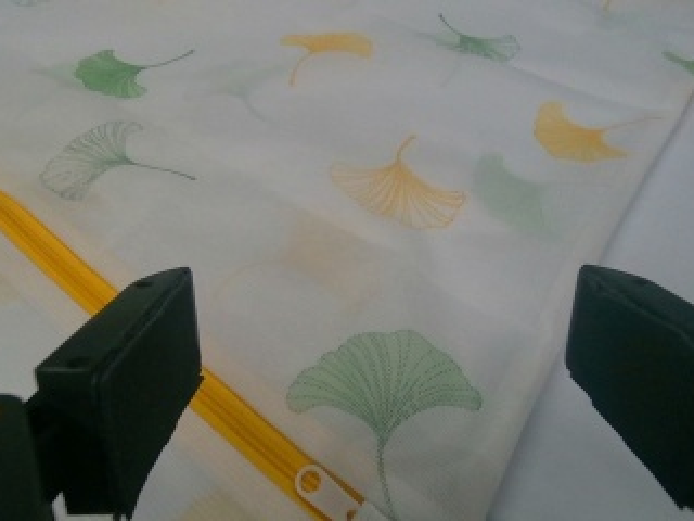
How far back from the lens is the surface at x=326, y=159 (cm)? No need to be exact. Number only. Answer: 22
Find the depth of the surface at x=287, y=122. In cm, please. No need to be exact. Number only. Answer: 23
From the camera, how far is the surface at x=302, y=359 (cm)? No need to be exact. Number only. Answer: 16
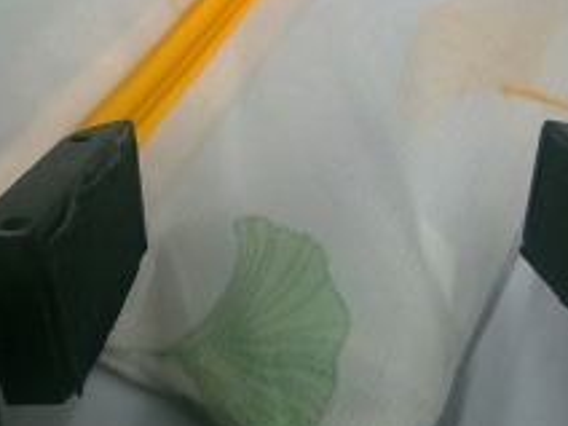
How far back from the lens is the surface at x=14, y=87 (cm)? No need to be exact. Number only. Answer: 14
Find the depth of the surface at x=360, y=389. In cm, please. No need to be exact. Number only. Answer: 11
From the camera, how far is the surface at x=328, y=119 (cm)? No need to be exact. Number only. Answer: 13
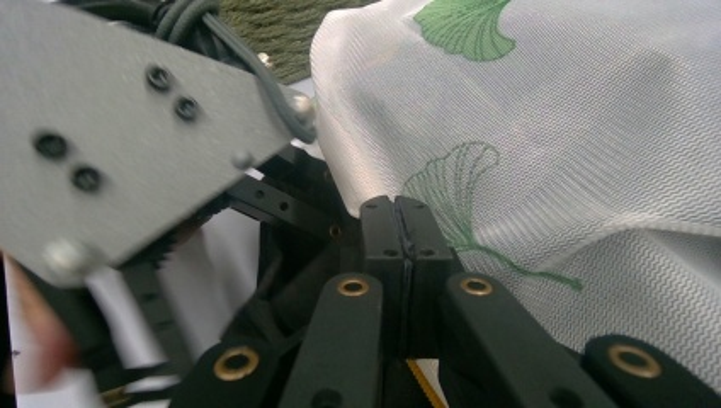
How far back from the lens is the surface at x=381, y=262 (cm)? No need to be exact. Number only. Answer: 8
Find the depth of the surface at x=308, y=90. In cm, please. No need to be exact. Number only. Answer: 30
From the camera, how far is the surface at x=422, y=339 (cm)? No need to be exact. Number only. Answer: 8
